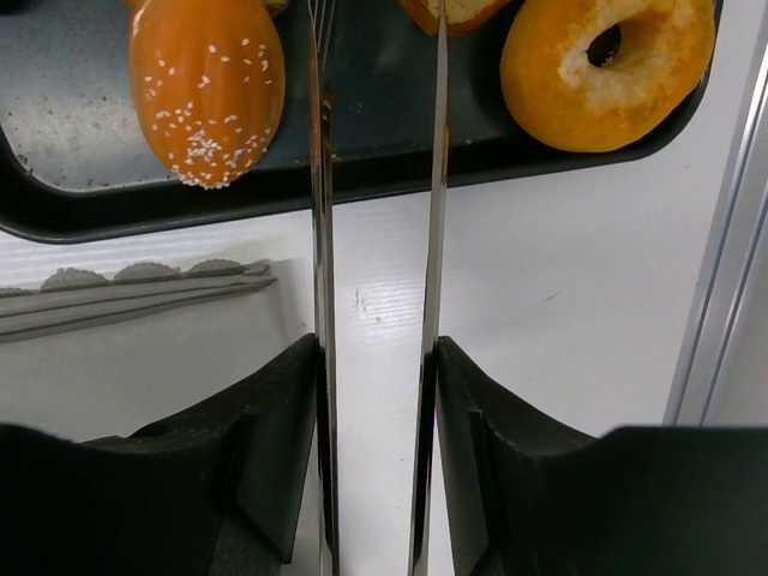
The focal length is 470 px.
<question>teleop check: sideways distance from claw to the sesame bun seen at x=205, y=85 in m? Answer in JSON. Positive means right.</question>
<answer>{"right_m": -0.058}</answer>
